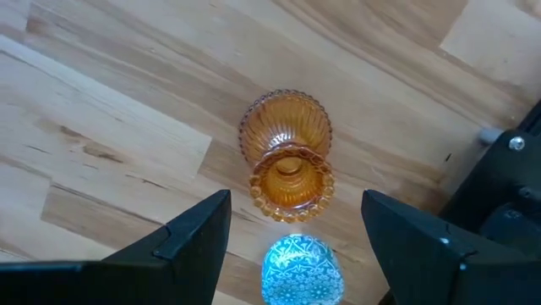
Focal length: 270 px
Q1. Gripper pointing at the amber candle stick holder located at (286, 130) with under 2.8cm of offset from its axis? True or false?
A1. true

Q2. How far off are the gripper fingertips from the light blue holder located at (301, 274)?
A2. 11.4cm

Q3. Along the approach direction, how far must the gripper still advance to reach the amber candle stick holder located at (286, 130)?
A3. 5.7cm

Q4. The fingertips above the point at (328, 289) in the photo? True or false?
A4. true

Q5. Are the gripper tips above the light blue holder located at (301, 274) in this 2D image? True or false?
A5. true

